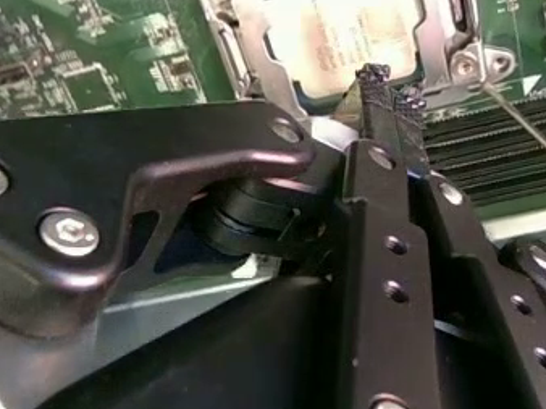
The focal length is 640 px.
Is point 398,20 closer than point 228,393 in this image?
No

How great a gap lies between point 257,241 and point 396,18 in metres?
0.111

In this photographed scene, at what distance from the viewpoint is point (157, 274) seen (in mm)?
101

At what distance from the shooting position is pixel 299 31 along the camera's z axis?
0.650 ft

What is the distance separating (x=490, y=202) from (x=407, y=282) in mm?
163

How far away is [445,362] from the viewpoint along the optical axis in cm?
8.5

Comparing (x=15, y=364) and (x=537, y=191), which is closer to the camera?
(x=15, y=364)

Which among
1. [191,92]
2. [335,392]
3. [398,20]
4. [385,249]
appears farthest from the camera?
[191,92]

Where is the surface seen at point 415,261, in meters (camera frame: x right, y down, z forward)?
(0.020, 0.008, 0.091)

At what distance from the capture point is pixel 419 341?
0.076 meters

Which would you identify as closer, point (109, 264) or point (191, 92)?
point (109, 264)

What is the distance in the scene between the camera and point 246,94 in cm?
21.5

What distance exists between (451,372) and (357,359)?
2.1cm

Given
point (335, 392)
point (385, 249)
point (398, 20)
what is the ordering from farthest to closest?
point (398, 20) > point (385, 249) > point (335, 392)

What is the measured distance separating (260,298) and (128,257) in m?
0.024

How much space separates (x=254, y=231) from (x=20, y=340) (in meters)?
0.046

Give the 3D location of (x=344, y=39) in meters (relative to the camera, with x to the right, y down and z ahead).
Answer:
(0.023, -0.052, 0.198)

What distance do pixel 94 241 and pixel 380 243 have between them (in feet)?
0.127

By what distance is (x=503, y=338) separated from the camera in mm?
83

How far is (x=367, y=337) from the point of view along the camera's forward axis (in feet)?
0.238

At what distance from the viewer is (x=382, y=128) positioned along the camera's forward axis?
138 millimetres

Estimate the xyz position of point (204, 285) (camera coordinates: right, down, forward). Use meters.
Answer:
(-0.027, 0.033, 0.268)

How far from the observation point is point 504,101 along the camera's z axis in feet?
0.652
